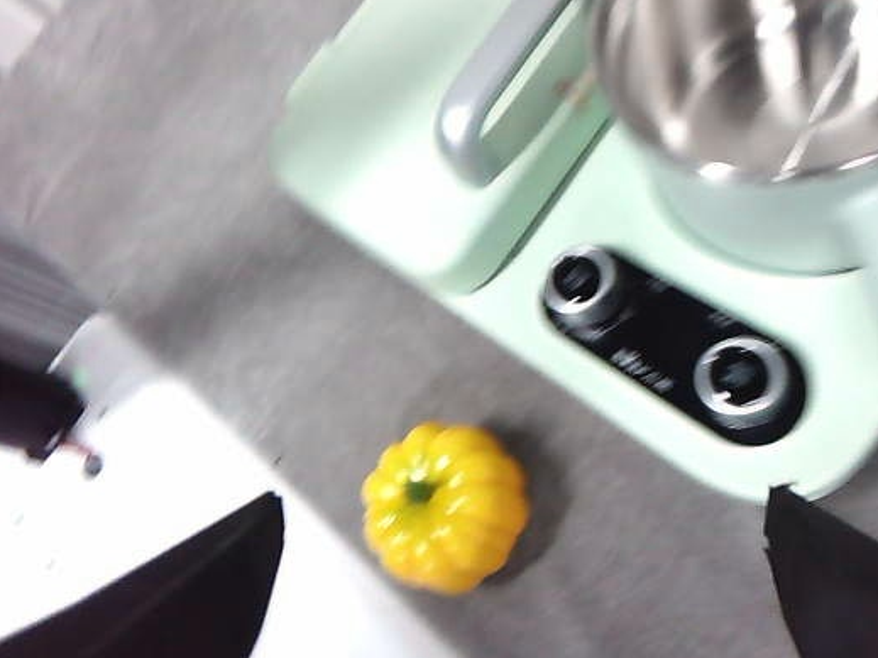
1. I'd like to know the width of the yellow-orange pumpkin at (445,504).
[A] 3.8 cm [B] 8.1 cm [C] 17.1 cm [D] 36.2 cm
[B]
